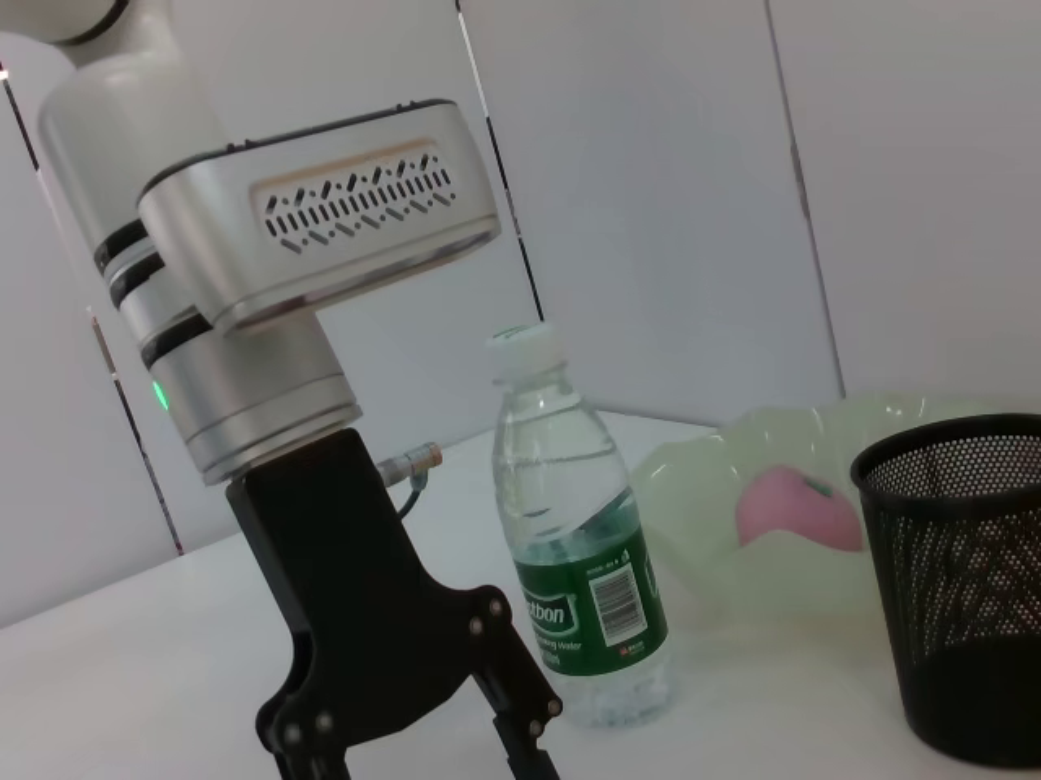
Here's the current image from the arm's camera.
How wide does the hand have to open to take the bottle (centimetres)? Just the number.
6.0

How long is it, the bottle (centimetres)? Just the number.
18.1

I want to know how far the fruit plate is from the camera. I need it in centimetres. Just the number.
60.9

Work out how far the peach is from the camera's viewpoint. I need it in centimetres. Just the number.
51.5

